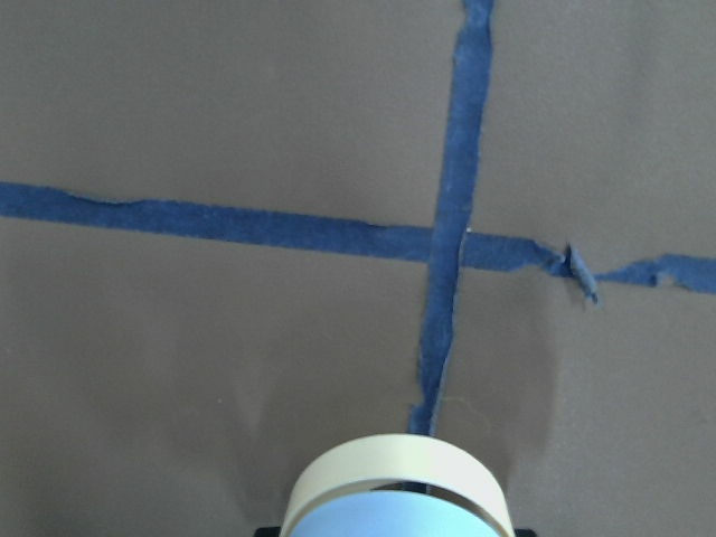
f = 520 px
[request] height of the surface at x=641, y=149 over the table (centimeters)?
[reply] 0.0 cm
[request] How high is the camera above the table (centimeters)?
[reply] 14.8 cm
